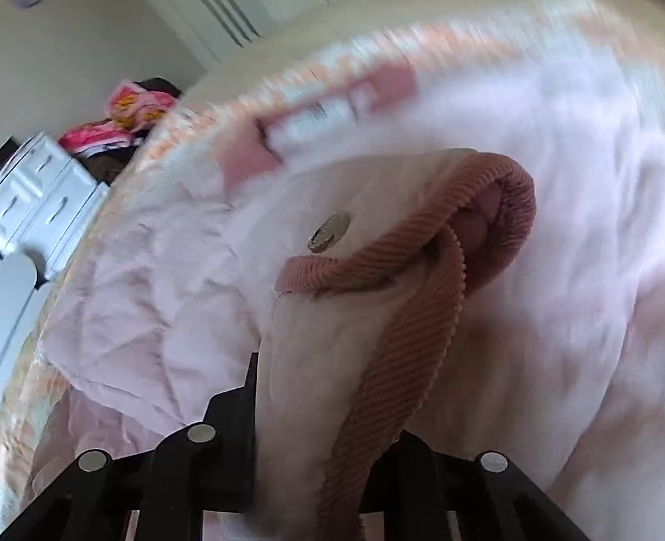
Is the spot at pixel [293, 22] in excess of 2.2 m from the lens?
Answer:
no
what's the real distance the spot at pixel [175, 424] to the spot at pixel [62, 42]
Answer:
2.621 m
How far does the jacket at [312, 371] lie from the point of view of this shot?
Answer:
0.075 m
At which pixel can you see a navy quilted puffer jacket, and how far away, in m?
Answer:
not found
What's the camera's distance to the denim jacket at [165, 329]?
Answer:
not in the image
